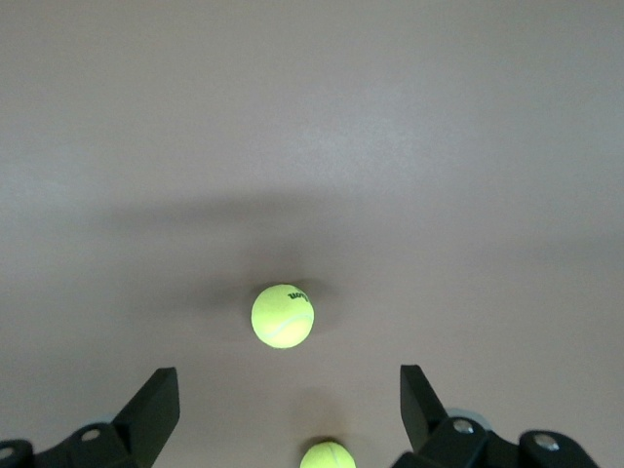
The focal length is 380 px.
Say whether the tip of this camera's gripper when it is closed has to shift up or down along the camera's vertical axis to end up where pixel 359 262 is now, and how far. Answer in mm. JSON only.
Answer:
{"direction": "up", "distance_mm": 29}

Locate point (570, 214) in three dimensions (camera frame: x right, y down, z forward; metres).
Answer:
(0.293, -0.025, 0.427)

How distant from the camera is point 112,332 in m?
0.436

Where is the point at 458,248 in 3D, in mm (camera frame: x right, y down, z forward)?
(165, 14, 430)

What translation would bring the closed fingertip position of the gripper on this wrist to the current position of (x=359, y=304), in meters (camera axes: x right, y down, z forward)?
(0.063, 0.020, 0.274)

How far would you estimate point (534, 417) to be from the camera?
46.7cm

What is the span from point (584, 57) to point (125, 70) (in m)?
0.486

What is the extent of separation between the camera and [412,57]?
0.395m

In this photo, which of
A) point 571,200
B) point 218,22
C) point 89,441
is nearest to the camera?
point 89,441

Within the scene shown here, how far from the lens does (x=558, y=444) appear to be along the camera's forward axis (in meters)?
0.093

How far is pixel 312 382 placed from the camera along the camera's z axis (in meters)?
0.453

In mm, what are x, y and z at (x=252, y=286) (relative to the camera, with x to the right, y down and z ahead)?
(-71, 58, 432)

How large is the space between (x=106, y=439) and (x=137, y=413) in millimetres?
13

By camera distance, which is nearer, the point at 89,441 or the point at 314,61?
the point at 89,441

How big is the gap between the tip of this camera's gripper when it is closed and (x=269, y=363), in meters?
0.301

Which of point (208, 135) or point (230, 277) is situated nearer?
point (208, 135)

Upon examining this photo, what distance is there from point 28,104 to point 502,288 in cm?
56.0

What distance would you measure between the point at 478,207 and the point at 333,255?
0.562 feet

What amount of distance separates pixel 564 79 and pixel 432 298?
27.8 centimetres

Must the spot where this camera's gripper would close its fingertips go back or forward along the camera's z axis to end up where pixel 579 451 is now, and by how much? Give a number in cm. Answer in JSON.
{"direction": "back", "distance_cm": 7.1}

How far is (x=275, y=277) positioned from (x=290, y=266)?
0.82 inches

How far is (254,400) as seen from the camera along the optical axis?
45.5 cm

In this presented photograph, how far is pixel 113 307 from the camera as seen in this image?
43.2 centimetres

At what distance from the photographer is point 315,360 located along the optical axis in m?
0.448

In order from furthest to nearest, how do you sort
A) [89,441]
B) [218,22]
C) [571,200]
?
1. [571,200]
2. [218,22]
3. [89,441]

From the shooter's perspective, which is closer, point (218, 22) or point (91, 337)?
point (218, 22)

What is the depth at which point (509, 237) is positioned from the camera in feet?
1.409
